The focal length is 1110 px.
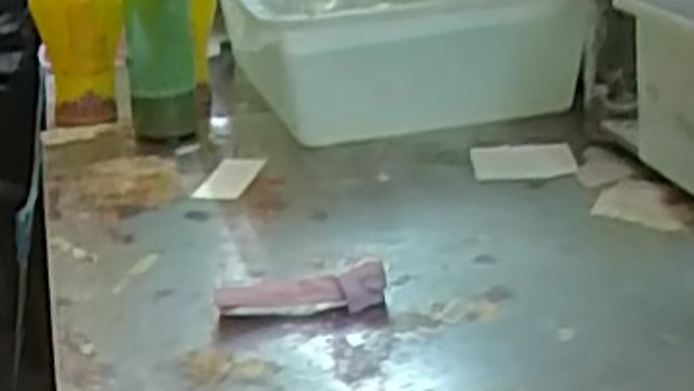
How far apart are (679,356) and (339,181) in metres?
0.397

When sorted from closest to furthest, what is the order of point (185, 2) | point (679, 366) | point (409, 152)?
point (679, 366)
point (185, 2)
point (409, 152)

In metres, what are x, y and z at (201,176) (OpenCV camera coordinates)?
(-0.131, -0.018, 0.999)

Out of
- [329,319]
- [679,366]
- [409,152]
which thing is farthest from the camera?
[409,152]

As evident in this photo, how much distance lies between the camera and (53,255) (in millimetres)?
900

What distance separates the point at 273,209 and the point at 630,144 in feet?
1.109

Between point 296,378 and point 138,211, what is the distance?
28.6cm

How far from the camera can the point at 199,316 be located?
0.809m

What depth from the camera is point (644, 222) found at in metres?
0.946

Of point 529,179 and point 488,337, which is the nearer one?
point 488,337

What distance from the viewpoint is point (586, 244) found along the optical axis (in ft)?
2.990

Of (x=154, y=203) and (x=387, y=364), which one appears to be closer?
(x=387, y=364)

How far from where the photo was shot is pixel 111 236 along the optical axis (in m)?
0.919

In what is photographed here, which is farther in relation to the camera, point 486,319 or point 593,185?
point 593,185

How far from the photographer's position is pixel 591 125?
1118mm

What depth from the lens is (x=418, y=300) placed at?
812mm

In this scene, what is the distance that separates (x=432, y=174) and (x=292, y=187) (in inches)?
5.12

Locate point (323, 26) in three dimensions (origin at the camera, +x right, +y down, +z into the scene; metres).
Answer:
(-0.020, -0.144, 0.944)

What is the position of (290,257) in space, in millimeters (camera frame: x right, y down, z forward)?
(-45, 50, 889)

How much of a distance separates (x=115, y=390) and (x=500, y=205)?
394mm

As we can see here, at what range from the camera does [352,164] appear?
106.2 centimetres

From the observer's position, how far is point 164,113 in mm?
1055

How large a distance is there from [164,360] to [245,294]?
76 millimetres
